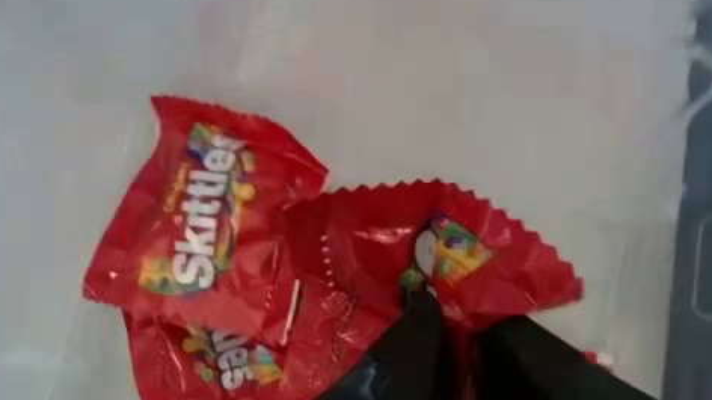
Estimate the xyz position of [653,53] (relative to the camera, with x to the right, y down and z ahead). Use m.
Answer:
(0.138, -0.068, 0.218)

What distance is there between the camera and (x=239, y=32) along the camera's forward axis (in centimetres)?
21.1

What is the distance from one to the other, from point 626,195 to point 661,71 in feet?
0.203

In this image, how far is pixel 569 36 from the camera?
0.218m

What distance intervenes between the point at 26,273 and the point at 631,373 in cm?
24.5

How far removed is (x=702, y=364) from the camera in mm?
186

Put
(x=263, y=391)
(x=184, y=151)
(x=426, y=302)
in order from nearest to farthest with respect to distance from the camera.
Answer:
(x=426, y=302) < (x=263, y=391) < (x=184, y=151)

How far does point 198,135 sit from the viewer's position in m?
0.181

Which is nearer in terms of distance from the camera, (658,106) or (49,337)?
(49,337)

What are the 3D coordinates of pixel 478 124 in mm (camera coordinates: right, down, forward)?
(53, -32, 209)

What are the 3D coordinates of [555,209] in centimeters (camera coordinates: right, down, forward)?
(8.6, 0.4, 20.4)

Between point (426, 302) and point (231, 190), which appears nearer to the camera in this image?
point (426, 302)

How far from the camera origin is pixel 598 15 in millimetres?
220

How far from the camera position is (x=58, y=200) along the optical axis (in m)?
0.197

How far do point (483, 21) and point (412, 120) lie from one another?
5.6 cm

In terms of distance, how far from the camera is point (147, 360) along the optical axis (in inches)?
6.46

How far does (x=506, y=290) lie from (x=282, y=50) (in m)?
0.159

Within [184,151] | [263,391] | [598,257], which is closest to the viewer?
[263,391]

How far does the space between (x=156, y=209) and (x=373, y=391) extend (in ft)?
0.432

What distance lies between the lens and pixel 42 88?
20.4 cm

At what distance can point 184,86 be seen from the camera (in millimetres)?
206

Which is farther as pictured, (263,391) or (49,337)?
(49,337)
